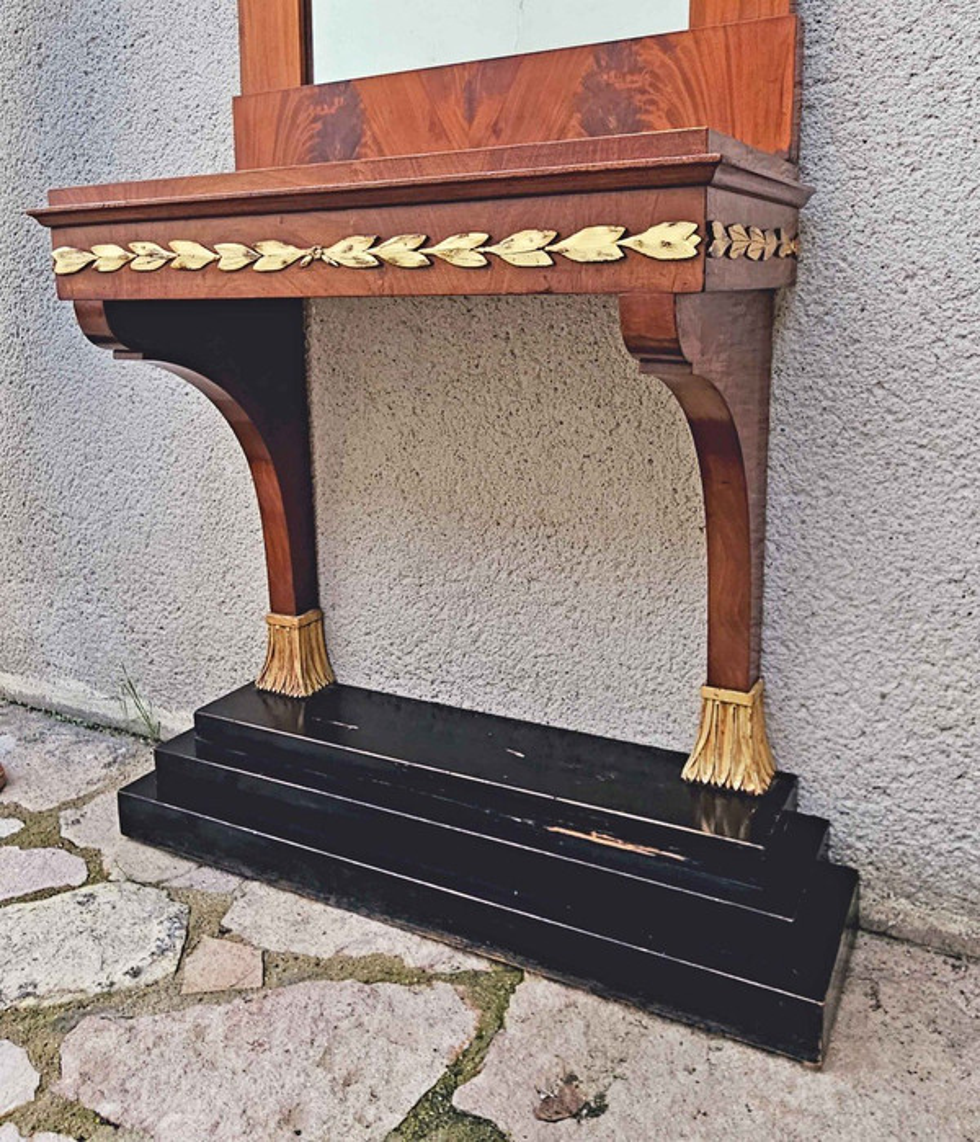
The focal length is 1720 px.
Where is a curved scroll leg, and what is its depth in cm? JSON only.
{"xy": [732, 502], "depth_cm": 188.8}
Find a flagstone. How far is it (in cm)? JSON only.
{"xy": [334, 932], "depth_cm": 200.6}
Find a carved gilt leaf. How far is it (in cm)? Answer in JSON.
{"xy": [592, 244], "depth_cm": 161.7}
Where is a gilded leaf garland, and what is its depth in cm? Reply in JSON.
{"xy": [391, 252], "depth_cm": 172.7}
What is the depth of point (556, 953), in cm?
189.5
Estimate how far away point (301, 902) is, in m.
2.07
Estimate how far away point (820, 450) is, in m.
1.92
